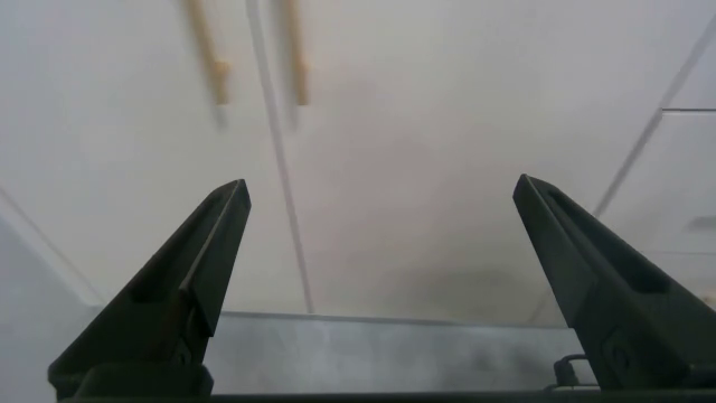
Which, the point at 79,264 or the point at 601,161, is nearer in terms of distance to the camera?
the point at 601,161

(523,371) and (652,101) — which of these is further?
(523,371)

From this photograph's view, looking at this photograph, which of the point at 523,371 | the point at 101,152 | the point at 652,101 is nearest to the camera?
the point at 652,101

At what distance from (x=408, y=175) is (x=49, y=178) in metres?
0.463

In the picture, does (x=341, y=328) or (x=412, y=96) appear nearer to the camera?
(x=412, y=96)

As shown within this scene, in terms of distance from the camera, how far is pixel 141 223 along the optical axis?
0.525m

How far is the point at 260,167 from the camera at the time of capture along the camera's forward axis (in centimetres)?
43.7

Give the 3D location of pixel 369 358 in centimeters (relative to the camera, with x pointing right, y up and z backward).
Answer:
(2.6, -31.4, -75.2)

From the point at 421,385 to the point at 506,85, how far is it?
0.593 metres

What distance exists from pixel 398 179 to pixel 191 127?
240 mm

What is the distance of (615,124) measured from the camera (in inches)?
14.52

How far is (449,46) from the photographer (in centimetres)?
32.3

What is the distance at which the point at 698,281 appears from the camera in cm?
55.6

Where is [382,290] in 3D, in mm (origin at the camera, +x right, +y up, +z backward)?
(42, -141, -612)

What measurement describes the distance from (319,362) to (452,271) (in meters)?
0.370

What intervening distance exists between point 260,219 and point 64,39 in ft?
0.913

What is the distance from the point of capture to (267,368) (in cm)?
74.8

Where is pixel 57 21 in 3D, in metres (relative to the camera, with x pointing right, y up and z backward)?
(-0.270, 0.166, -0.328)

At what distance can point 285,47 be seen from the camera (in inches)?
13.05

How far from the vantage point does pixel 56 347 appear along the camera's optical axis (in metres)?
0.654

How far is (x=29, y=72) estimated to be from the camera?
36.6cm

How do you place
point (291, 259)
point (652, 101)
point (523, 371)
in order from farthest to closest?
1. point (523, 371)
2. point (291, 259)
3. point (652, 101)

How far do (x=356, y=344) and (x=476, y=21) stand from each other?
65.6cm
